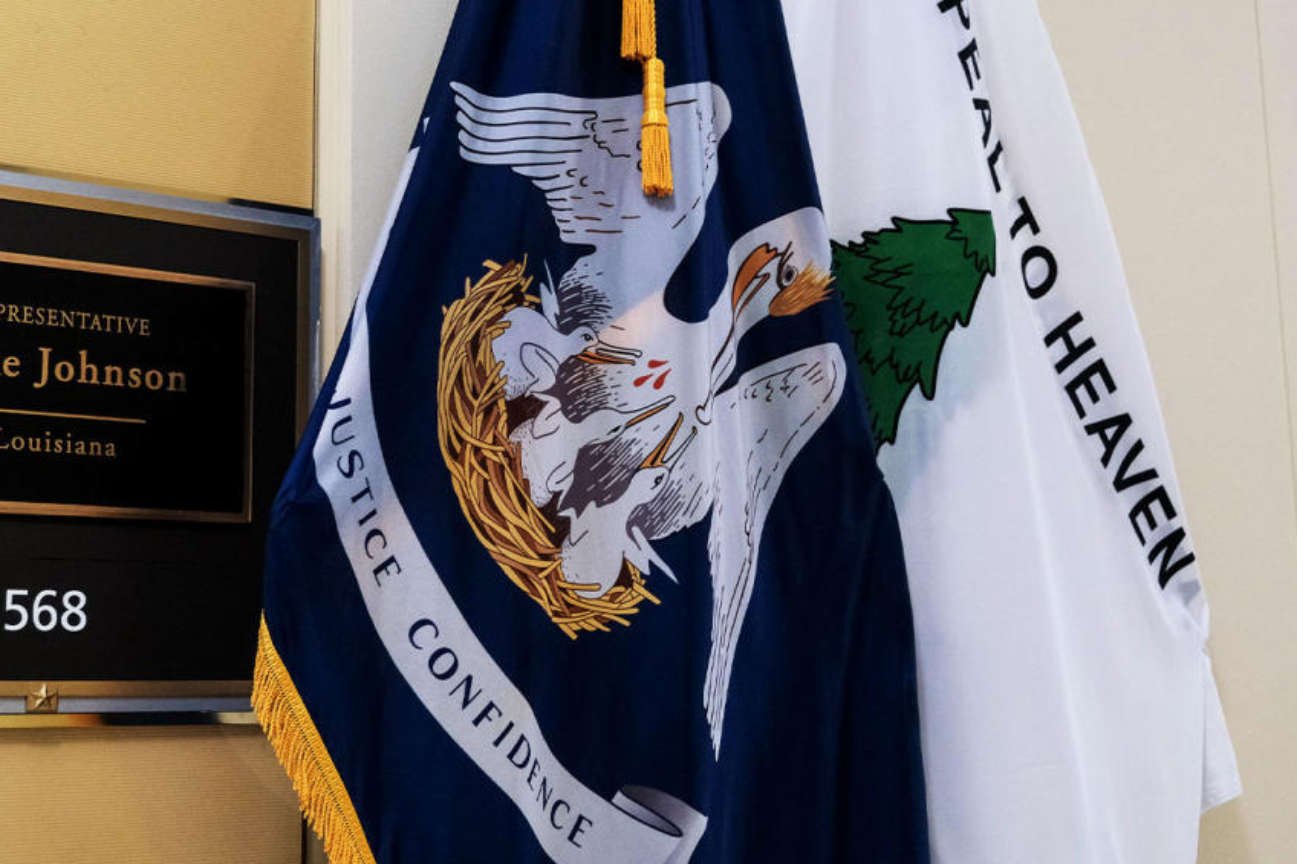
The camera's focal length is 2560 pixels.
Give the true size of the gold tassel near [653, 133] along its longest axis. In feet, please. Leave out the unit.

0.3

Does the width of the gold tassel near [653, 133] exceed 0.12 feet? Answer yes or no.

No

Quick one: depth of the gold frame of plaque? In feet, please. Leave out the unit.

5.8

